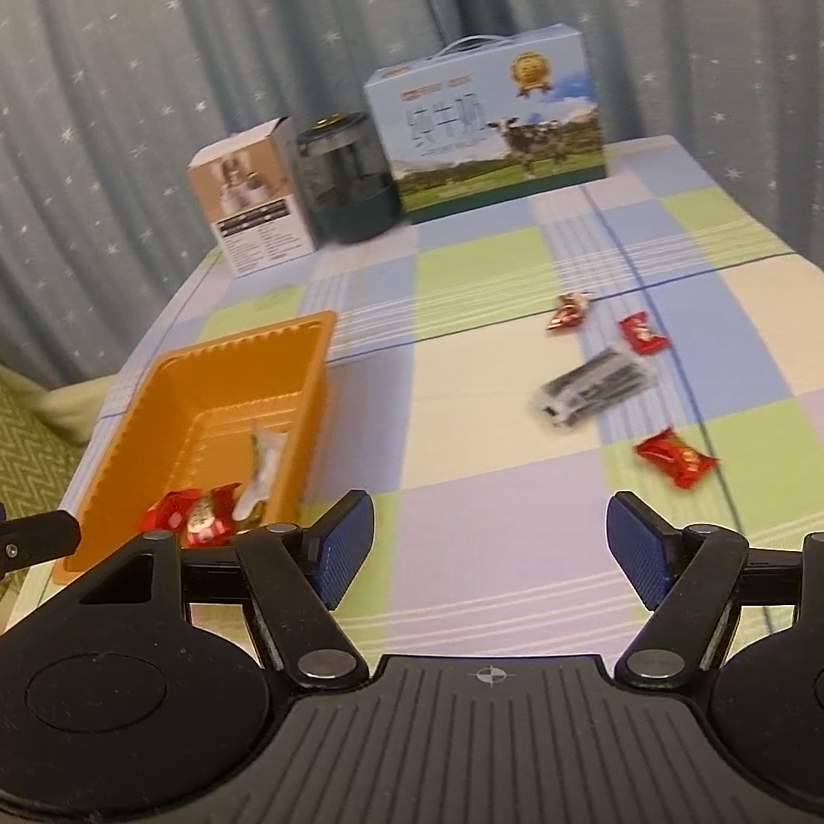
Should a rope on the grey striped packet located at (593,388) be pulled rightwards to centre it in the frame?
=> No.
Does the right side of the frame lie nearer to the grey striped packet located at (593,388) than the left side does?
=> Yes.
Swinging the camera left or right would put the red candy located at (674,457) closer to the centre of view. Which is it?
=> Right.
